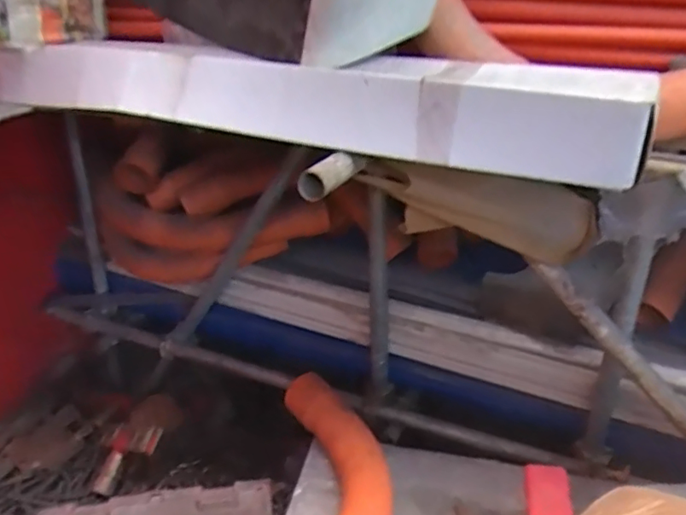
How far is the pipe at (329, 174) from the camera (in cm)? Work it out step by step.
Edge pixels: (299, 195), (354, 156)
Real size ≈ 10.9 cm
Size in the image = sqrt((354 - 299)^2 + (195 - 156)^2) = 67 px
Focal length ≈ 580 px
Distance from the camera = focal length * real size / size in the image = 580 * 10.9 / 67 = 94.4 cm
